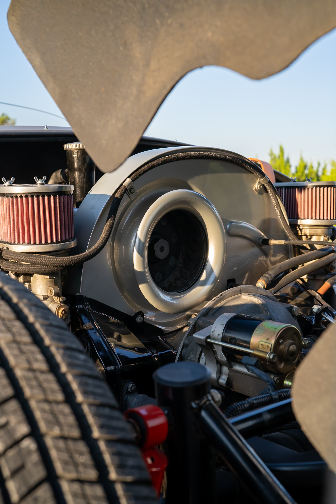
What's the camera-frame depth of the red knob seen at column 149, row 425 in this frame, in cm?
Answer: ~73.0 cm.
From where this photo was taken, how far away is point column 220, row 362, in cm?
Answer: ~108.3 cm.
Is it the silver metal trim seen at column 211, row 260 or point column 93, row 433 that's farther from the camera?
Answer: The silver metal trim seen at column 211, row 260.
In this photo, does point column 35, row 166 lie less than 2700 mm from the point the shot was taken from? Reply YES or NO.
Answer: YES.
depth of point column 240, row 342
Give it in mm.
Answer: ~1028 mm.
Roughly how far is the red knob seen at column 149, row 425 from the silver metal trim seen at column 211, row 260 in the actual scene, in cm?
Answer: ~62.3 cm.
